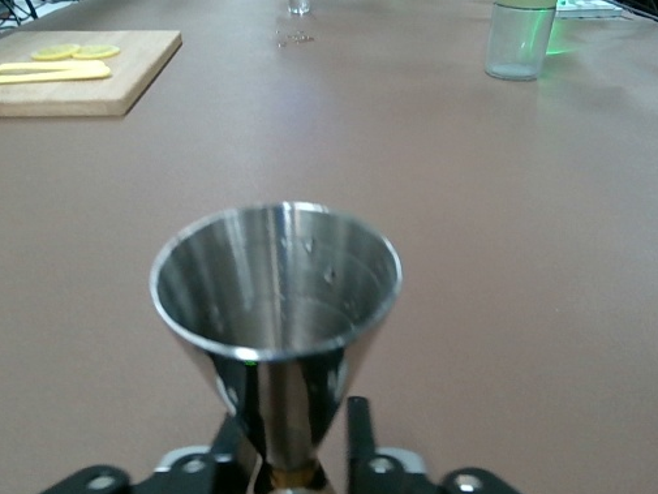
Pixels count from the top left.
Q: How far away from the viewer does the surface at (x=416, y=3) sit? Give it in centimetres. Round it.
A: 112 cm from the camera.
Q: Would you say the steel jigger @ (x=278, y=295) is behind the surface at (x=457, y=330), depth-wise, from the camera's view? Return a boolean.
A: False
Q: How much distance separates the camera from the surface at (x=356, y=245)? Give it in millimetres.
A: Depth: 120 mm.
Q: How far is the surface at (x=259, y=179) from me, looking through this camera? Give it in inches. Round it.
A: Depth: 15 in.
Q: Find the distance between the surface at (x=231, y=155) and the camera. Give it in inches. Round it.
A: Somewhere near 17 in.
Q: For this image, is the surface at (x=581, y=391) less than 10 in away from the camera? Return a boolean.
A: True
